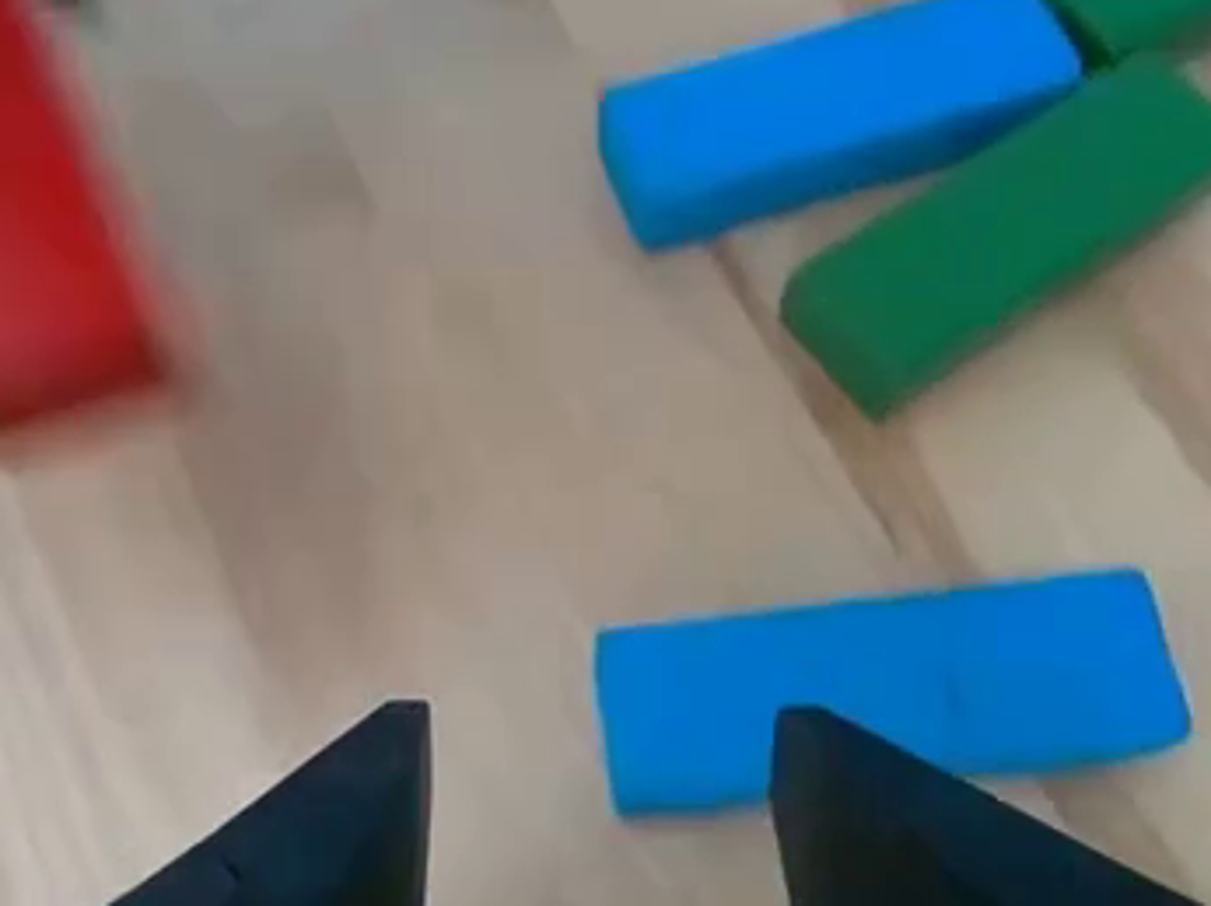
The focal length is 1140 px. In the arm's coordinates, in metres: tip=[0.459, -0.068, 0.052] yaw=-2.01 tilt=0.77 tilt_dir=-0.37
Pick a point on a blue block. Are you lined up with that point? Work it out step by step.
Blue block: pixel (862, 103)
Going straight down, the gripper lands at: (602, 868)
Gap right in the image ≈ 0.047 m
Gap up in the image ≈ 0.118 m
Image right, in the arm's axes = (cos(yaw), sin(yaw)) = (cos(-2.01), sin(-2.01)) = (-0.425, -0.905)
Image up, in the arm's axes = (-sin(yaw), cos(yaw)) = (0.905, -0.425)
Move = gap right × image right + gap up × image up = 0.047 × (-0.425, -0.905) + 0.118 × (0.905, -0.425) = (0.087, -0.093) m
New position = tip + move = (0.459, -0.068) + (0.087, -0.093) = (0.546, -0.161) m
Length of the move = √(0.087² + (-0.093)²) = 0.127 m
Lined up (within 0.02 m)? 0.127 ≥ 0.02, so no
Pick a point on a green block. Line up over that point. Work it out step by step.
Green block: pixel (1065, 194)
Going straight down, the gripper lands at: (602, 868)
Gap right in the image ≈ 0.076 m
Gap up in the image ≈ 0.097 m
Image right, in the arm's axes = (cos(yaw), sin(yaw)) = (cos(-2.01), sin(-2.01)) = (-0.425, -0.905)
Image up, in the arm's axes = (-sin(yaw), cos(yaw)) = (0.905, -0.425)
Move = gap right × image right + gap up × image up = 0.076 × (-0.425, -0.905) + 0.097 × (0.905, -0.425) = (0.055, -0.110) m
New position = tip + move = (0.459, -0.068) + (0.055, -0.110) = (0.514, -0.178) m
Length of the move = √(0.055² + (-0.110)²) = 0.123 m
Already lined up (within 0.02 m)? 0.123 ≥ 0.02, so no
